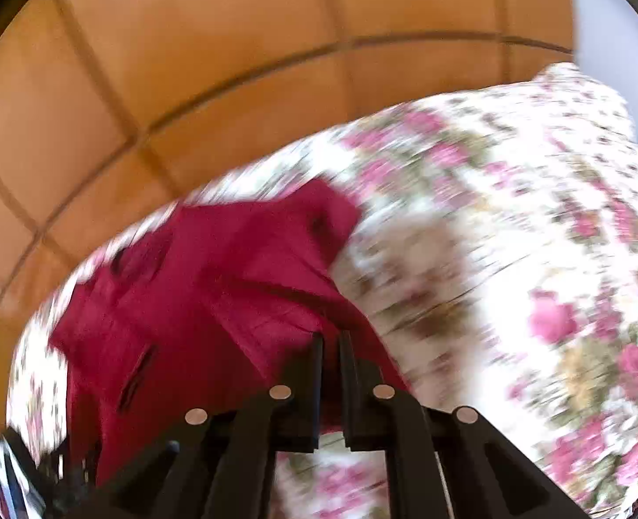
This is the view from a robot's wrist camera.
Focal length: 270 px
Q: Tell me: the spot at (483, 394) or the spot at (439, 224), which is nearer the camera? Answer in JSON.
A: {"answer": "spot at (483, 394)"}
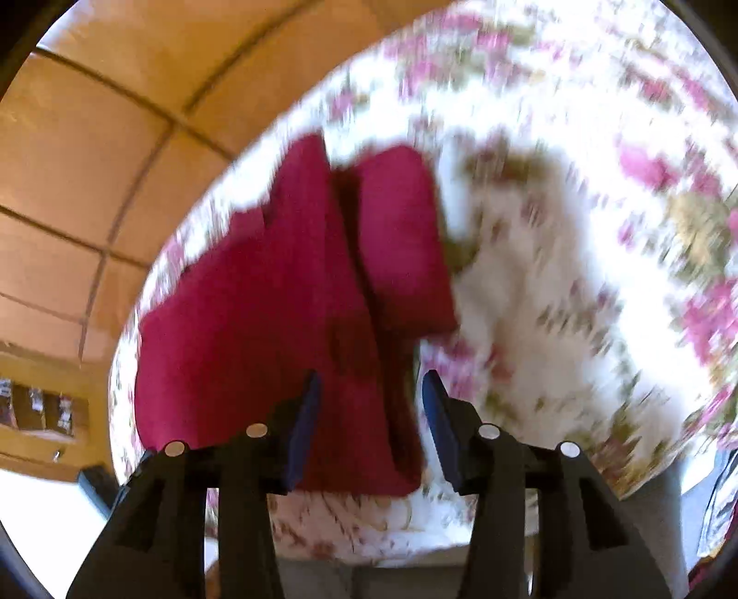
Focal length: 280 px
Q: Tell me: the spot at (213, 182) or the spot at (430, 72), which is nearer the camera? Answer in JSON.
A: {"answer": "spot at (430, 72)"}
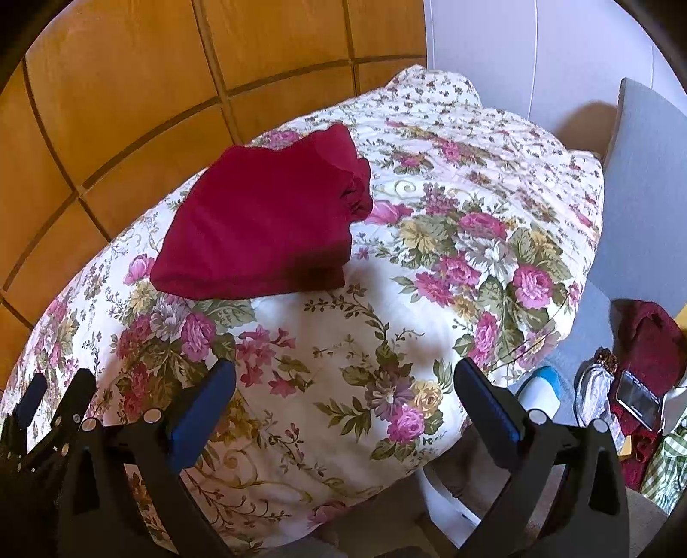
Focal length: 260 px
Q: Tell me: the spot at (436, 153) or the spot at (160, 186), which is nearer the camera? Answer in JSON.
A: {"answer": "spot at (436, 153)"}
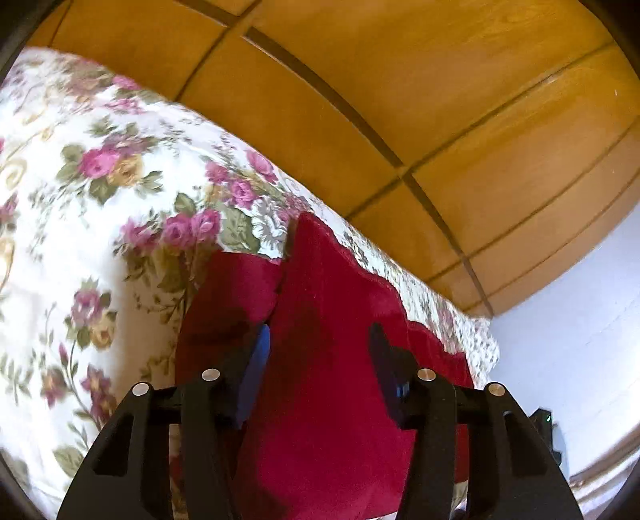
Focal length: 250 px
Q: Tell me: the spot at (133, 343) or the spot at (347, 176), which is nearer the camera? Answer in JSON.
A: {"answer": "spot at (133, 343)"}
